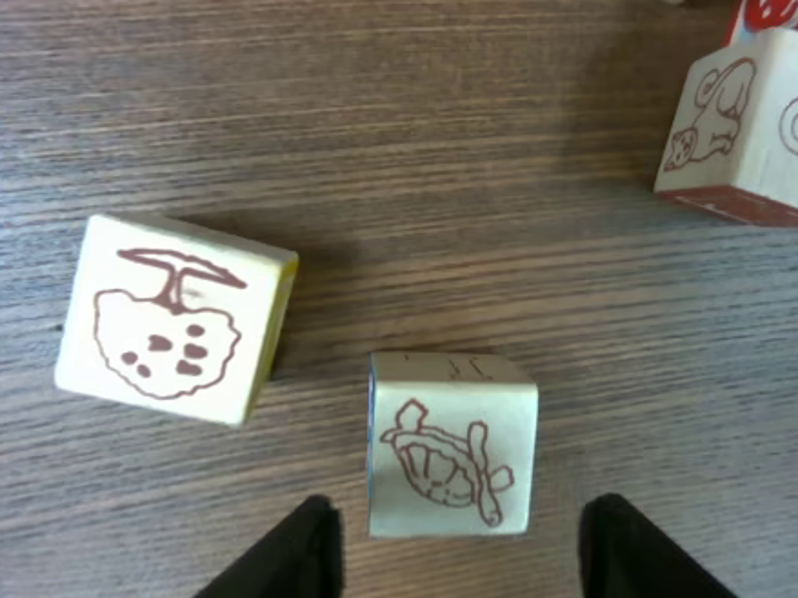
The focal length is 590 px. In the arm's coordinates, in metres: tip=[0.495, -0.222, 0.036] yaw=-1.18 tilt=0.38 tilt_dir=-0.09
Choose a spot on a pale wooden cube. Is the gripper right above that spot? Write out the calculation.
Pale wooden cube: at (451, 400)
Spot straight below the gripper: (450, 487)
Error right in the picture ≈ 0.000 m
Error up in the picture ≈ 0.016 m
Picture right, in the arm's axes = (cos(yaw), sin(yaw)) = (cos(-1.18), sin(-1.18)) = (0.381, -0.925)
Picture up, in the arm's axes = (-sin(yaw), cos(yaw)) = (0.925, 0.381)
Move = error right × picture right + error up × picture up = 0.000 × (0.381, -0.925) + 0.016 × (0.925, 0.381) = (0.015, 0.006) m
Goal = tip + move = (0.495, -0.222) + (0.015, 0.006) = (0.510, -0.216) m
Length of the move = √(0.015² + 0.006²) = 0.016 m
Lined up (within 0.02 m)? 0.016 < 0.02, so yes
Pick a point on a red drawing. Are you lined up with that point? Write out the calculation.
Red drawing: at (168, 342)
Spot straight below the gripper: (450, 487)
Error right in the picture ≈ -0.048 m
Error up in the picture ≈ 0.028 m
Picture right, in the arm's axes = (cos(yaw), sin(yaw)) = (cos(-1.18), sin(-1.18)) = (0.381, -0.925)
Picture up, in the arm's axes = (-sin(yaw), cos(yaw)) = (0.925, 0.381)
Move = error right × picture right + error up × picture up = -0.048 × (0.381, -0.925) + 0.028 × (0.925, 0.381) = (0.008, 0.055) m
Goal = tip + move = (0.495, -0.222) + (0.008, 0.055) = (0.503, -0.167) m
Length of the move = √(0.008² + 0.055²) = 0.056 m
Lined up (within 0.02 m)? 0.056 ≥ 0.02, so no
